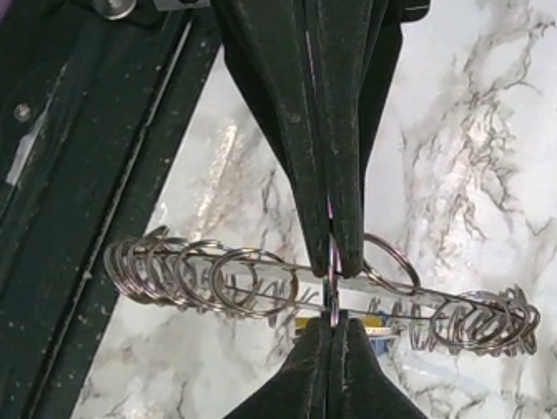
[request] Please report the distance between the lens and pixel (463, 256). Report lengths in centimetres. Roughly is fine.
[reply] 43 cm
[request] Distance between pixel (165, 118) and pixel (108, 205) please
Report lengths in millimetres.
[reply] 71 mm
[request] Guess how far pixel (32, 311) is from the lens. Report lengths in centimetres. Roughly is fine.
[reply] 44 cm
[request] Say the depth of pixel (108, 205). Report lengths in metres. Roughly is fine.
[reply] 0.46 m
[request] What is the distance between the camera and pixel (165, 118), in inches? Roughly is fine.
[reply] 18 in
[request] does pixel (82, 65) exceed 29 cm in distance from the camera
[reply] yes
